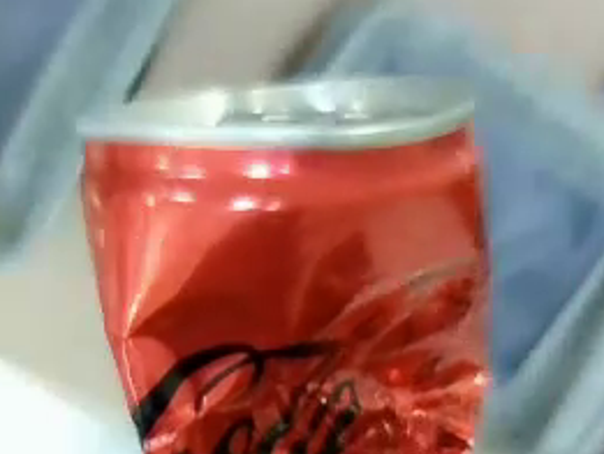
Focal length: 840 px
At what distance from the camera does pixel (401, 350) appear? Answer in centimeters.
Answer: 10.7
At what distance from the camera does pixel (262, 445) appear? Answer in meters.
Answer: 0.106
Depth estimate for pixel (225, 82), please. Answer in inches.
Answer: 19.6
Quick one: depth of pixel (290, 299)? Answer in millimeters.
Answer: 100
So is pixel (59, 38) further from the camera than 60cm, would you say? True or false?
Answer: False.
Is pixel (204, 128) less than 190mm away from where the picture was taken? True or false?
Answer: True.
